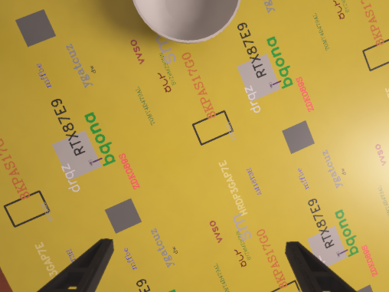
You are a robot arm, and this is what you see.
What's the camera depth reading for the spot at (87, 129)?
=> 39.1 cm
What's the camera depth reading for the spot at (359, 4)?
=> 42.0 cm
What's the camera depth reading for the spot at (31, 57)?
=> 37.9 cm
What's the camera depth reading for the spot at (129, 146)?
=> 39.8 cm
What's the camera depth reading for the spot at (292, 146)?
=> 42.1 cm
